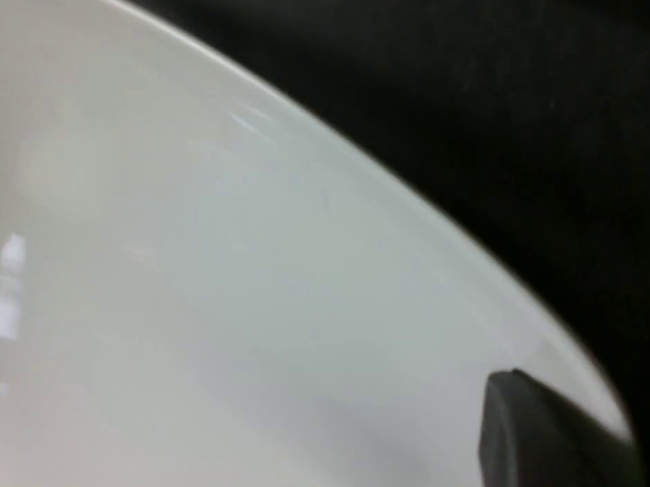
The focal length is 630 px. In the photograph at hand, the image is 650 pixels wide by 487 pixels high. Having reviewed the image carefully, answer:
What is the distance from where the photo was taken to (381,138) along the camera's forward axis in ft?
0.487

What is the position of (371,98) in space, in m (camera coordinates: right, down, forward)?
(0.011, -0.034, 0.146)

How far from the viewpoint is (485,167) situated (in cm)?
13.5

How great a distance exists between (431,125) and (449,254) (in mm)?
30

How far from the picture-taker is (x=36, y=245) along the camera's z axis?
215 mm

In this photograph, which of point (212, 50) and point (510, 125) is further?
point (212, 50)

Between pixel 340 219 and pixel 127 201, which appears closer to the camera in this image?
pixel 340 219

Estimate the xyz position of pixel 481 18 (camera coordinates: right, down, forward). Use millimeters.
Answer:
(31, -45, 126)

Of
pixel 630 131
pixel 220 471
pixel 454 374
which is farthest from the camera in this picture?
pixel 220 471

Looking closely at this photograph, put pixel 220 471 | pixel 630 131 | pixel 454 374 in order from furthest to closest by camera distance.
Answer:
pixel 220 471
pixel 454 374
pixel 630 131

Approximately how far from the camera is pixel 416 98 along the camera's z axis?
0.140m

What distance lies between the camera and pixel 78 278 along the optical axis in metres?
0.208

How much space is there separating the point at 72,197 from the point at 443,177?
0.124m

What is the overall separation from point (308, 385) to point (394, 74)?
8.5 centimetres

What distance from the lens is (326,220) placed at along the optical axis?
6.26 inches

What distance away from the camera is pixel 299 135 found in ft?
0.523

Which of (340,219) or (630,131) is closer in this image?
(630,131)

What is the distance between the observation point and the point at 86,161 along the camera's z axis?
7.76 inches

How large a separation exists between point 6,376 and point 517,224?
0.634 feet

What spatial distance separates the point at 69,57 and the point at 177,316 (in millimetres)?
83

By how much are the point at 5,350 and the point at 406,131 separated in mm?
173

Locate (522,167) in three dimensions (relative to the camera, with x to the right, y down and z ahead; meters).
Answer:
(0.041, -0.016, 0.130)

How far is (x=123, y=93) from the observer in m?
0.184
